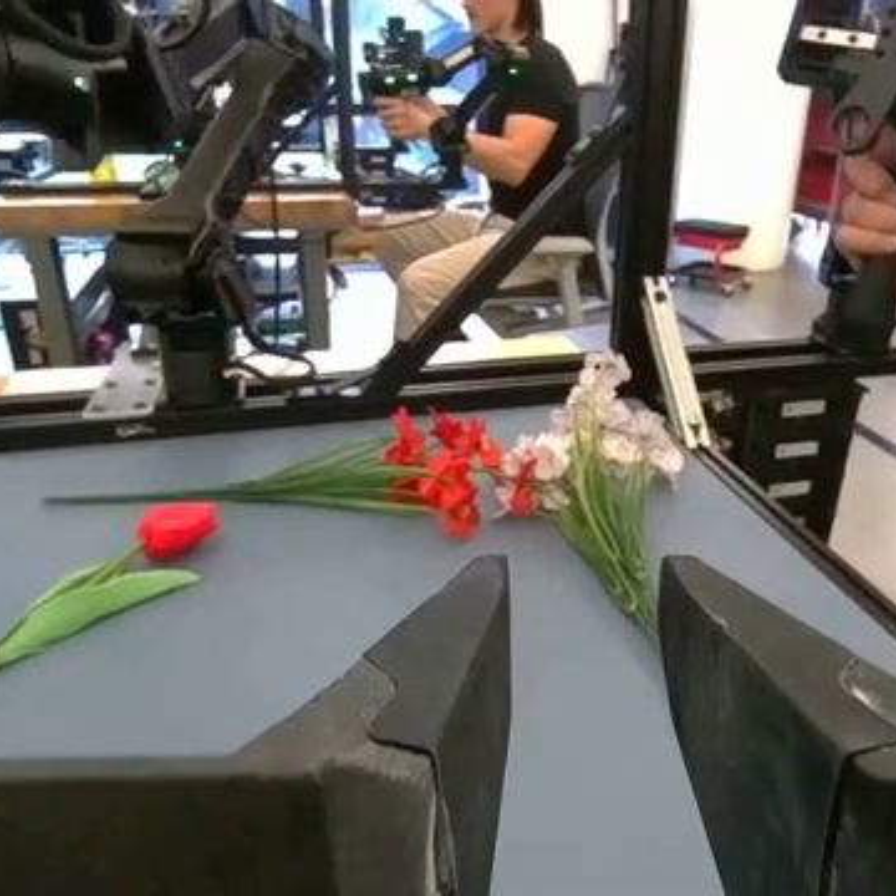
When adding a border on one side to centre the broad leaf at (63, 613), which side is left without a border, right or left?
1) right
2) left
1
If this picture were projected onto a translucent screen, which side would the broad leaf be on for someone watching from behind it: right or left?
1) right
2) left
1
